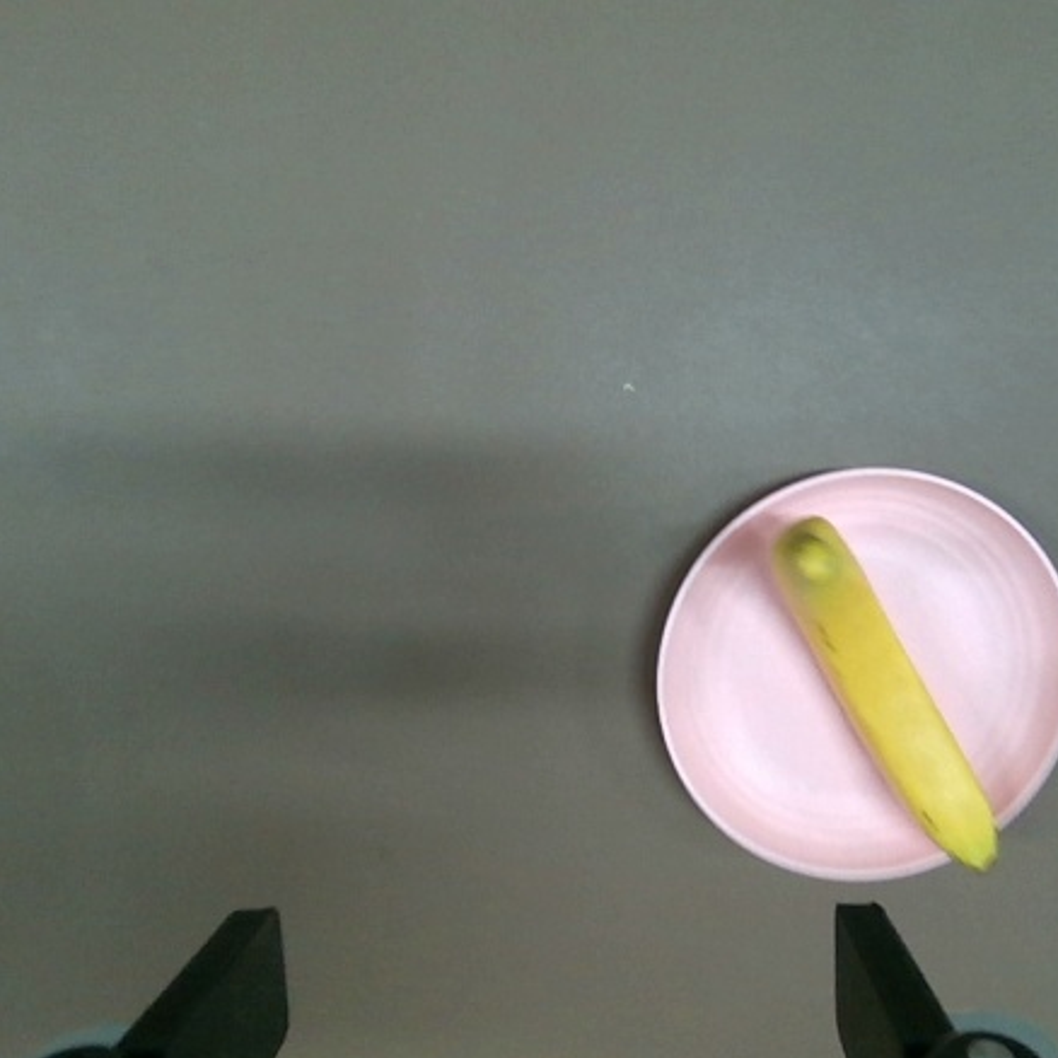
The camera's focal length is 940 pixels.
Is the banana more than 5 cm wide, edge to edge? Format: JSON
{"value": false}

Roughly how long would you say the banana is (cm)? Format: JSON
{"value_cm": 17.5}

